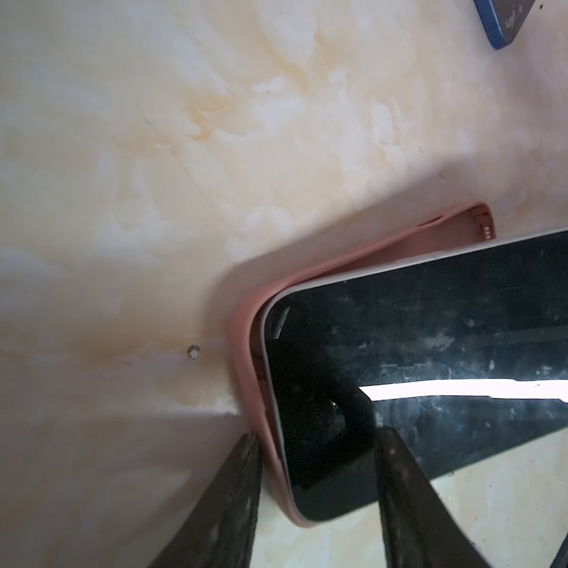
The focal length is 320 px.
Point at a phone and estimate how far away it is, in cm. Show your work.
Location: (438, 346)
Edge pixels: (438, 253), (485, 457)
Size in pixels = sqrt((485 - 438)^2 + (457 - 253)^2) = 209 px
True size: about 7.1 cm
Distance = focal length * true size / size in pixels = 320 * 7.1 / 209 = 10.9 cm
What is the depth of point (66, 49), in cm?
7.2
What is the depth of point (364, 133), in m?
0.127
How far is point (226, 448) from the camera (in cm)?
9.4
